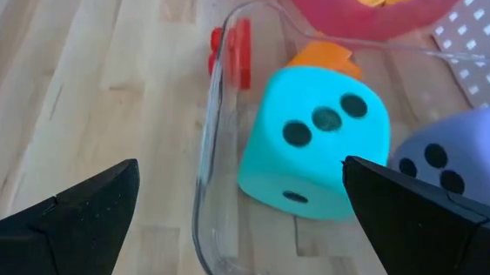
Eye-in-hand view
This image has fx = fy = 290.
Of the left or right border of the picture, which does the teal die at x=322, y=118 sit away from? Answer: left
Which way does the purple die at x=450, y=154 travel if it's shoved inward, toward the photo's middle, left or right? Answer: left
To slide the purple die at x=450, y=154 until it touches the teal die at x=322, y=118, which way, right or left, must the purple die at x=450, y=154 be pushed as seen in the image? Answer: left
